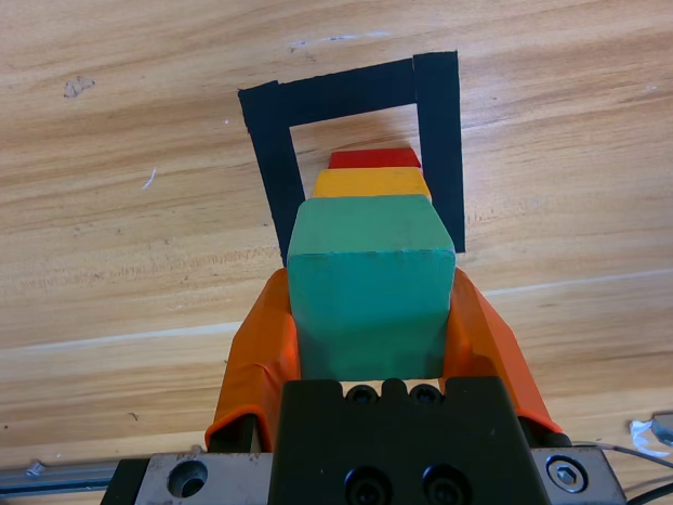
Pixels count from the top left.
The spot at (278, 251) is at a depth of 24.1 cm.
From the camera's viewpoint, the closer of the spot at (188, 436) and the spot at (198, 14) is the spot at (198, 14).
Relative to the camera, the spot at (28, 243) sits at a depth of 24.5 cm.
